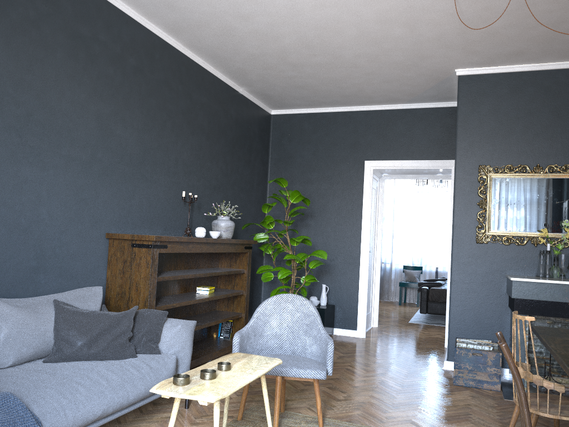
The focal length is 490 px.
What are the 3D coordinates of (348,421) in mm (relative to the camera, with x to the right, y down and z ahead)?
(424, 1335, 3286)

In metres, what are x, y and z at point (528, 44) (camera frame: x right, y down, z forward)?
(2.13, -1.54, 4.30)

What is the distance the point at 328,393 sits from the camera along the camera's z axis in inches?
153

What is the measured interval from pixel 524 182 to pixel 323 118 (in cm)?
284

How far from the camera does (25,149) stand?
10.3ft

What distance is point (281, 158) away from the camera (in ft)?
22.5

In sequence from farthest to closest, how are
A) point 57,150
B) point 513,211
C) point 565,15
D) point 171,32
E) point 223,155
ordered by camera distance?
point 223,155 → point 513,211 → point 171,32 → point 565,15 → point 57,150

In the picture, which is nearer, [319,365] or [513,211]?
[319,365]

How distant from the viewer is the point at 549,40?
165 inches

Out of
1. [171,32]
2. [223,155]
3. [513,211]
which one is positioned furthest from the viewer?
[223,155]

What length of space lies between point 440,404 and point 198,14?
364cm

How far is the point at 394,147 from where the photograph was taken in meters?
6.31

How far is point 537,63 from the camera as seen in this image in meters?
4.71

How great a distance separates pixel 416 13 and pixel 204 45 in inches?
78.6

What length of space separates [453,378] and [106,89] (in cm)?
375

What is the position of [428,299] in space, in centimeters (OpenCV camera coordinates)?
(230, 126, 790)

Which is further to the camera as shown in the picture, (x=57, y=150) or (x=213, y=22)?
(x=213, y=22)

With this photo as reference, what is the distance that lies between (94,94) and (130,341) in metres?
1.85

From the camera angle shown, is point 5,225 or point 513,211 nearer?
point 5,225

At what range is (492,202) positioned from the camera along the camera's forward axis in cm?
480

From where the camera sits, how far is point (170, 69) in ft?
15.1

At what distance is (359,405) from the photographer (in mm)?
3640

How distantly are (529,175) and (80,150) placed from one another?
397cm
